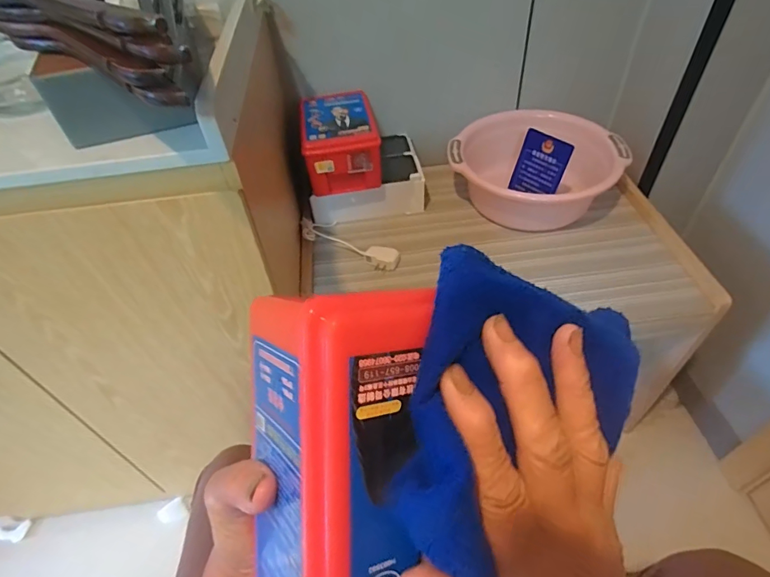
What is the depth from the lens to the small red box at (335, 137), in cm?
87.0
